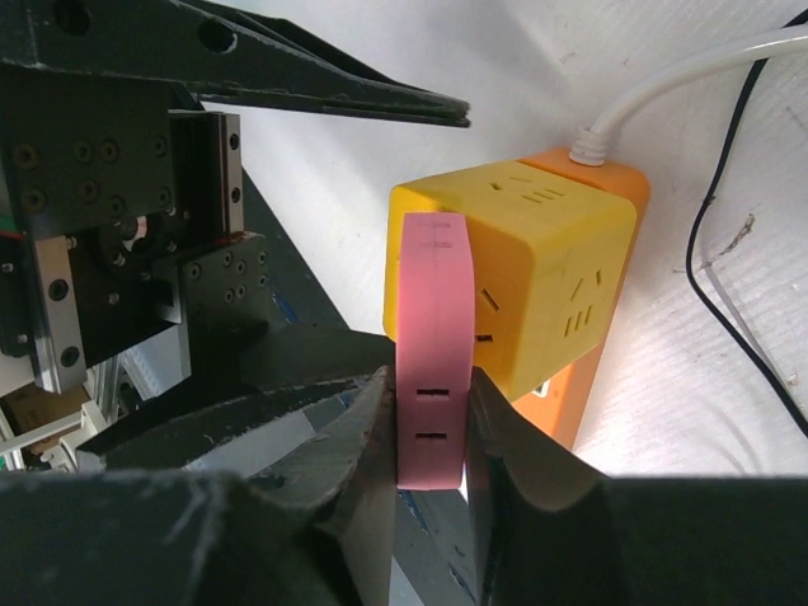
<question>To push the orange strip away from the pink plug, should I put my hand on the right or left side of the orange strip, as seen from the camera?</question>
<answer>left</answer>
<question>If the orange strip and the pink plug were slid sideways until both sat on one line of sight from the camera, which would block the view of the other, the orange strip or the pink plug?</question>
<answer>the pink plug</answer>
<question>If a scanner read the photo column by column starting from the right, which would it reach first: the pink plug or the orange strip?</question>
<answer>the orange strip</answer>
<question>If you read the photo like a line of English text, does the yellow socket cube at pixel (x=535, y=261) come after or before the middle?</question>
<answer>after</answer>
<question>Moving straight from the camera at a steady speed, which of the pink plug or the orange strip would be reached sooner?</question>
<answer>the pink plug</answer>
